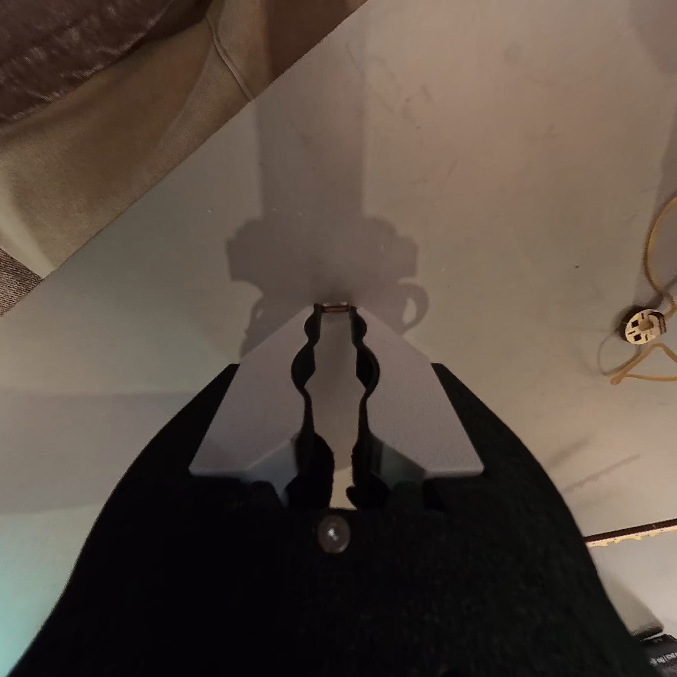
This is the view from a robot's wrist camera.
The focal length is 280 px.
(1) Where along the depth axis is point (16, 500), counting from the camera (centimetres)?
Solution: 18.9 centimetres.
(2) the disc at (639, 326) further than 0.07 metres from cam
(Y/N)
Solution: Y.
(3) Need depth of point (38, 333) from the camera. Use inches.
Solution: 6.1 inches.
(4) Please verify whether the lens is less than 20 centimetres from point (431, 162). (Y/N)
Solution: Y.
